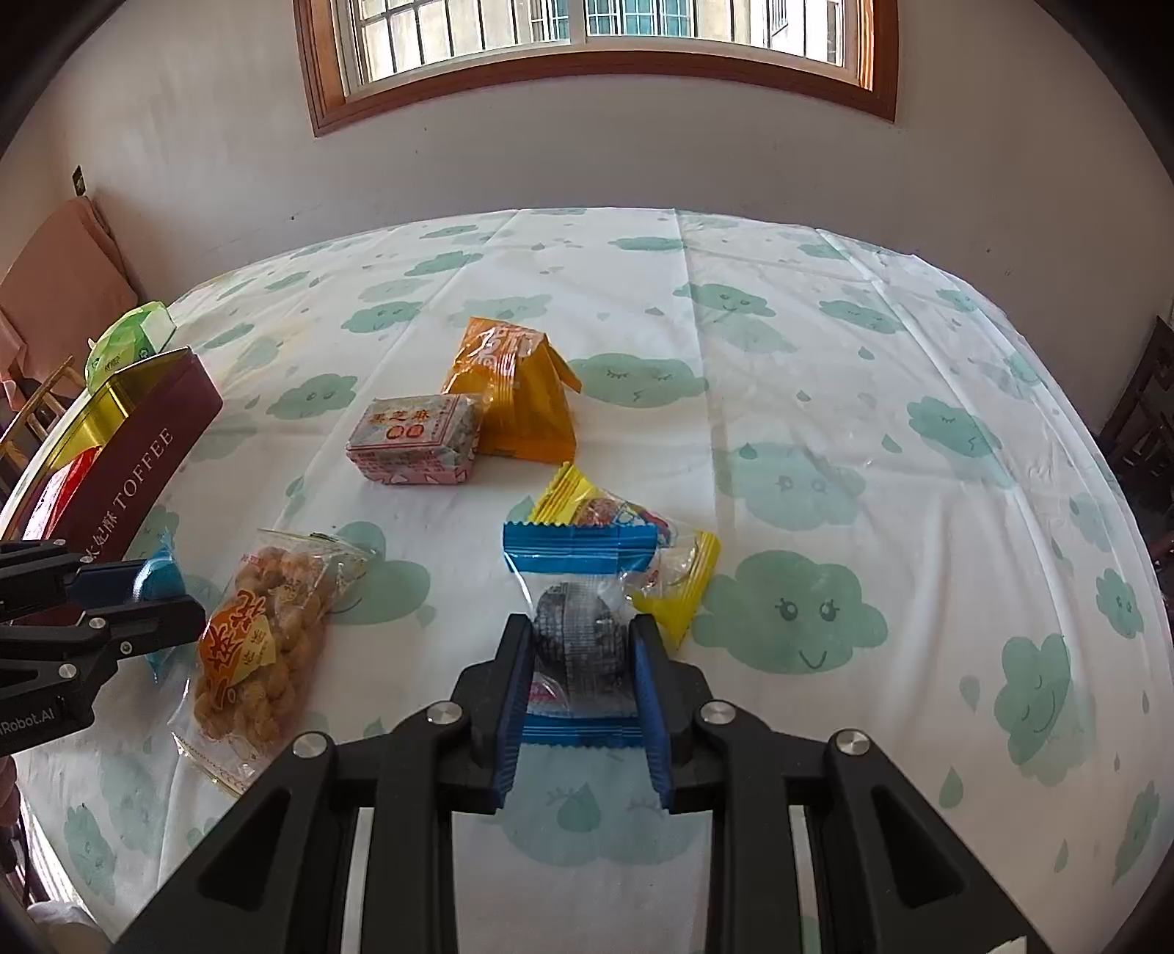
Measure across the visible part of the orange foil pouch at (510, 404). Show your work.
Physical size ≈ 5.2 cm
Edge pixels: (503, 455), (522, 327)
Apparent size = √((522 − 503)² + (455 − 327)²) = 129 px
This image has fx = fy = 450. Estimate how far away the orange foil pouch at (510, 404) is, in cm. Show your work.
Depth = focal length × physical size / apparent size = 450 × 5.2 / 129 = 18.1 cm
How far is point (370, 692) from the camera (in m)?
0.122
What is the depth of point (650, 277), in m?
0.289
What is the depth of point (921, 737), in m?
0.097
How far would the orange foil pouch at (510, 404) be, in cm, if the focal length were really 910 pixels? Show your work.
Depth = focal length × physical size / apparent size = 910 × 5.2 / 129 = 36.7 cm
